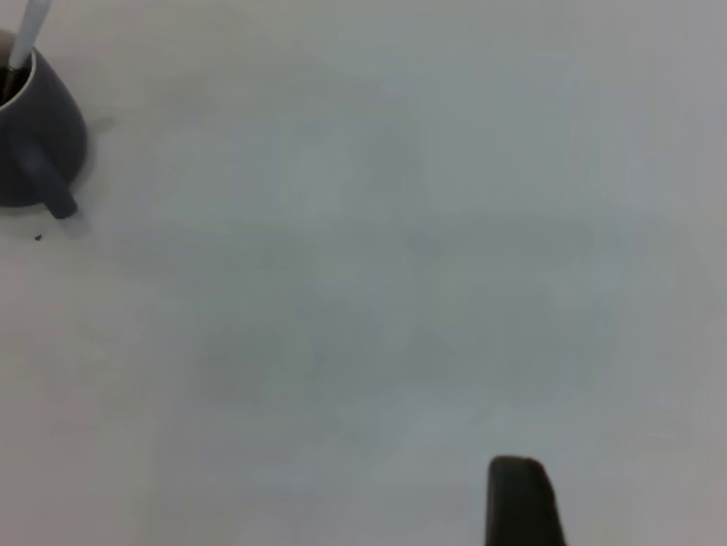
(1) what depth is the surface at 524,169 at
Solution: ~584mm
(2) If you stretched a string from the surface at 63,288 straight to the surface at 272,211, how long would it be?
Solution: ~143mm
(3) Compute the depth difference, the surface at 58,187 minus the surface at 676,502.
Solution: ~84mm
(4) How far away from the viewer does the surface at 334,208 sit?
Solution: ~571mm
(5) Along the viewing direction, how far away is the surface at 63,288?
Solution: ~544mm
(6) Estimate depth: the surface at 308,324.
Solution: ~526mm
